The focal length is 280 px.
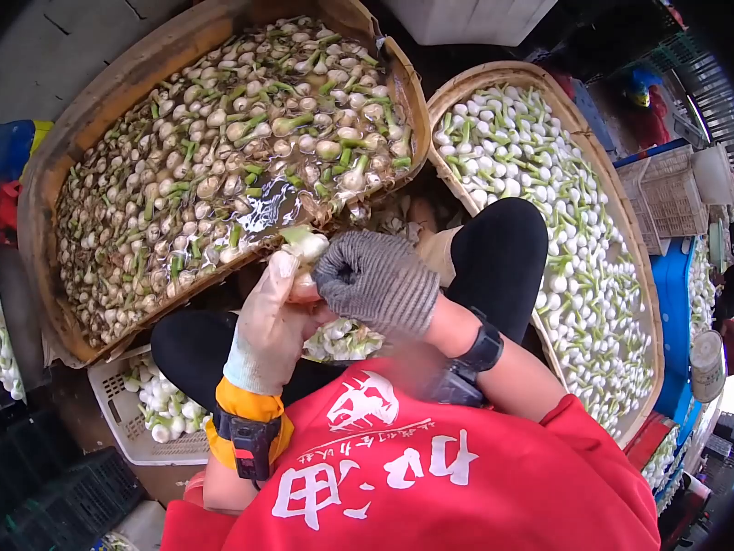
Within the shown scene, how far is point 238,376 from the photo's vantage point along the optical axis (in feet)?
0.74

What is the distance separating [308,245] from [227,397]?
0.17 m

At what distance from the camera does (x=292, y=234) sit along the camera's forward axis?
0.26 metres

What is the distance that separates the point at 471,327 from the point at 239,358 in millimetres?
212

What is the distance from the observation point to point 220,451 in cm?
22.7

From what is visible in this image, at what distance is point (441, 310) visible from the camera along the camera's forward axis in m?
0.25

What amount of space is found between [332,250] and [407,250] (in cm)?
6.5

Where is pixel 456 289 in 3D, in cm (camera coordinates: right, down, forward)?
(14.8, 2.2, 45.3)

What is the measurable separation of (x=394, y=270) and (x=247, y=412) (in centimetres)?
19.2

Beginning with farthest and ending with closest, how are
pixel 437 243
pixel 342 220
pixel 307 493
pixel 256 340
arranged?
pixel 437 243 → pixel 342 220 → pixel 256 340 → pixel 307 493

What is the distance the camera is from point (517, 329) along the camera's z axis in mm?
408

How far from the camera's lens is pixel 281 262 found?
0.22 metres

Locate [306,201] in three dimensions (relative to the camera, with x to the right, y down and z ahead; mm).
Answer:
(-126, -157, 571)

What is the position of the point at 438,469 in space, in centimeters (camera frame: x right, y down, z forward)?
(5.7, 14.6, 17.4)

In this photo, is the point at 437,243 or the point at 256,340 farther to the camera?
the point at 437,243

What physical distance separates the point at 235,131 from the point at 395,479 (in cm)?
69.7

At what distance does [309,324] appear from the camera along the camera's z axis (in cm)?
29.5

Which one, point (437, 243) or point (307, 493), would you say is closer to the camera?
point (307, 493)

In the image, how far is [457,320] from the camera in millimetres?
247

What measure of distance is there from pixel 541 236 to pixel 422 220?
41.6 cm

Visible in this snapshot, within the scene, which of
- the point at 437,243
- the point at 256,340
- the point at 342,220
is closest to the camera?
the point at 256,340

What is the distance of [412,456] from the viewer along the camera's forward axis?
0.634ft
